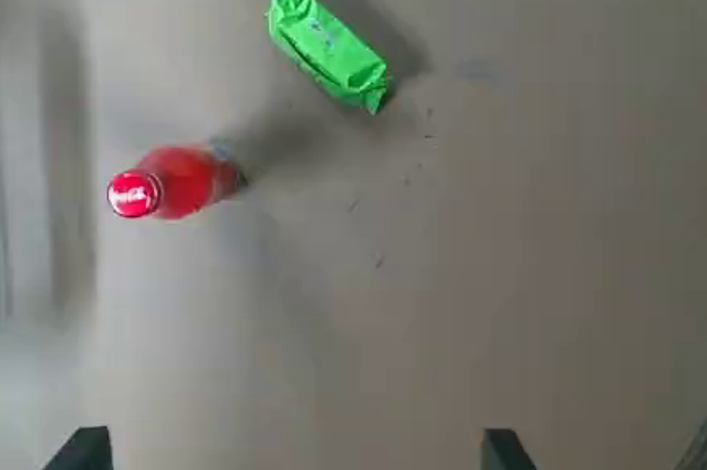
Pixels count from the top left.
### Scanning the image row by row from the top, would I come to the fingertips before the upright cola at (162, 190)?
No

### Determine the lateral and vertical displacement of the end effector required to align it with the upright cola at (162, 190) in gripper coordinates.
0.099 m left, 0.043 m up

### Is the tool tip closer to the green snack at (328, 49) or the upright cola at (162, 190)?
The upright cola

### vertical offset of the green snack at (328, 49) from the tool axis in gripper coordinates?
0.142 m up

